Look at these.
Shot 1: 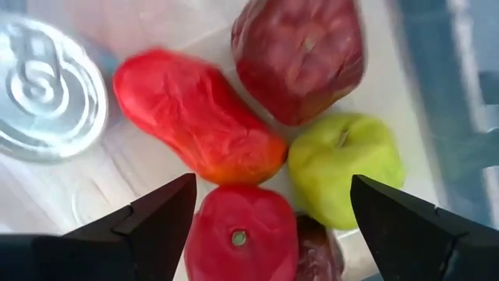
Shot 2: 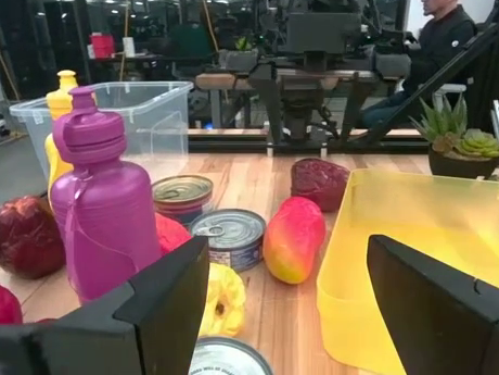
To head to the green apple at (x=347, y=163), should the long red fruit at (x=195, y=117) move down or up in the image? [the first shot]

down

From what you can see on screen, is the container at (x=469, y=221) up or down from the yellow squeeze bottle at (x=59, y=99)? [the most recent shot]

down

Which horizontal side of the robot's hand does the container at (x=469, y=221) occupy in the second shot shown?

right

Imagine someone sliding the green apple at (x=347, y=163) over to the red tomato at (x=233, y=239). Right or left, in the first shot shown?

left

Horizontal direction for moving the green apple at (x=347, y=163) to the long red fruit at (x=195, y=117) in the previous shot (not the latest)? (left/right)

left

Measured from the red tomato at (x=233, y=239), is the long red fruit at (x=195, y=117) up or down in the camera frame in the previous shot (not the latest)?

up

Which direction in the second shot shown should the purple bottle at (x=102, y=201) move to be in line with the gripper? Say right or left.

right

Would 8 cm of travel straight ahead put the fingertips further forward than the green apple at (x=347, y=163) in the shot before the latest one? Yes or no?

yes

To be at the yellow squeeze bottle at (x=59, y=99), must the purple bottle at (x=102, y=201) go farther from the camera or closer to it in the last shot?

farther

